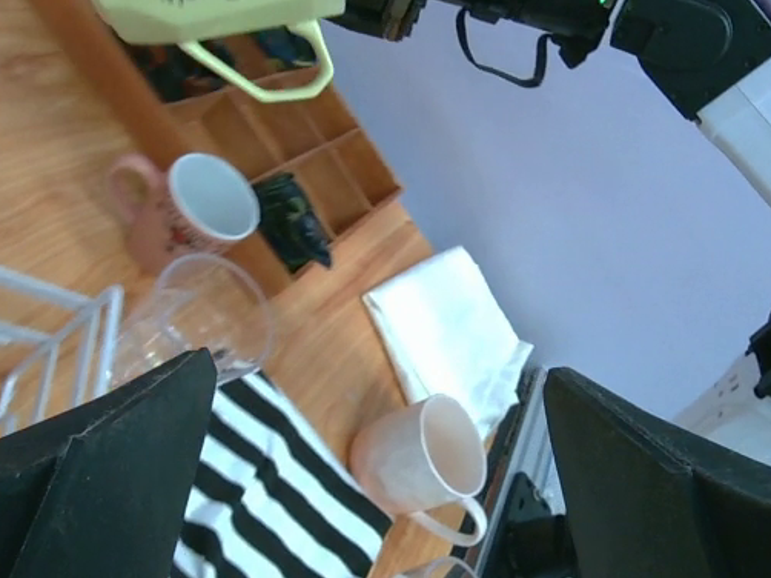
Q: How much reach is still needed along the approach axis to get level with the mug at (420,458)? Answer in a sentence.
A: Depth-wise, along the approach, the mug at (420,458) lies in front of the fingers by 0.123 meters.
Q: Which way should the end effector shift to line up with the mug at (420,458), left or right? Answer in a sentence.
A: To center on the mug at (420,458), the arm must translate right.
